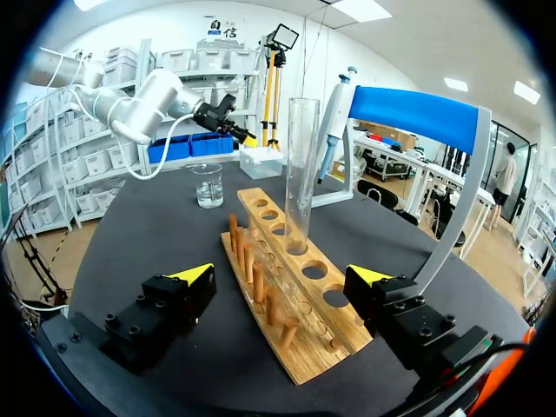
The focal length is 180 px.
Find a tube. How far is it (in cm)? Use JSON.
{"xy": [304, 110], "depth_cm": 10.3}
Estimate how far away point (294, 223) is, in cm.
14.5
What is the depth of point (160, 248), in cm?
25.3
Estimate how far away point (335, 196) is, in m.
0.430
